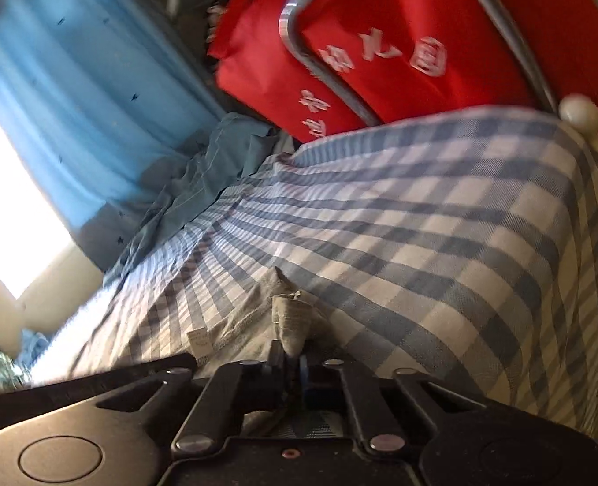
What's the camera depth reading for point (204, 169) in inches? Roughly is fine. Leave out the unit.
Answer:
49
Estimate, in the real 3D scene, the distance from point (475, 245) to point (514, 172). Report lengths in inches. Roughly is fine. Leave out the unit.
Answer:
3
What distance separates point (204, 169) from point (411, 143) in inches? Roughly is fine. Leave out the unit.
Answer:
41
